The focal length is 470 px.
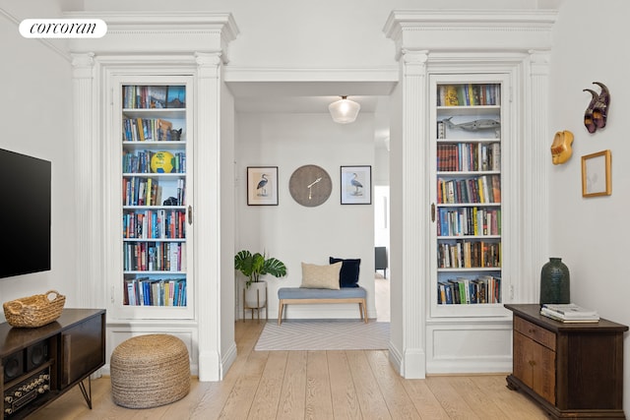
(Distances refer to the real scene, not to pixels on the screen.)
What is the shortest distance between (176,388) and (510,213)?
2743 mm

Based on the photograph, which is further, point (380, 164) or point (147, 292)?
point (380, 164)

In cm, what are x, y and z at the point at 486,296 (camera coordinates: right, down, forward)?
(135, 68, 370)

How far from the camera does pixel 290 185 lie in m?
6.00

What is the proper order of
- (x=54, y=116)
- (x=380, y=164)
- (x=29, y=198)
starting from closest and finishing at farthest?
(x=29, y=198)
(x=54, y=116)
(x=380, y=164)

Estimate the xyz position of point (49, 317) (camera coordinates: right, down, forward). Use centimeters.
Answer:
(-146, 59, 259)

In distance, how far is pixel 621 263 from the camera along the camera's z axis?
2.71 metres

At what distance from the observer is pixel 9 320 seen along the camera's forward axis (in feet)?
8.13

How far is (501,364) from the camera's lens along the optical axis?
12.0ft

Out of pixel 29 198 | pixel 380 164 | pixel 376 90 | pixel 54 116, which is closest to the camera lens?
pixel 29 198

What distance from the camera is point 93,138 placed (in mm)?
3570

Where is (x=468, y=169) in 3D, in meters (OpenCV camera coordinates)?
(1.21, -0.32, 3.73)

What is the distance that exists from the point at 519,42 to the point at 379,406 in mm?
2825

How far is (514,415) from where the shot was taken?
288 centimetres

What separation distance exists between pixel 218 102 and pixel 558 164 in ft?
8.40

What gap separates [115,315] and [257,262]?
7.26 feet

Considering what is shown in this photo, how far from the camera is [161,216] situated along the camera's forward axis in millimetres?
3717

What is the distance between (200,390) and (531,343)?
7.41 feet

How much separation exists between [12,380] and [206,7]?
293 cm

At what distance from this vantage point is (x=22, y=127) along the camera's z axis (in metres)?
2.92

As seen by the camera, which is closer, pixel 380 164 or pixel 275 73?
pixel 275 73

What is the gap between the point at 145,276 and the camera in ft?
12.4
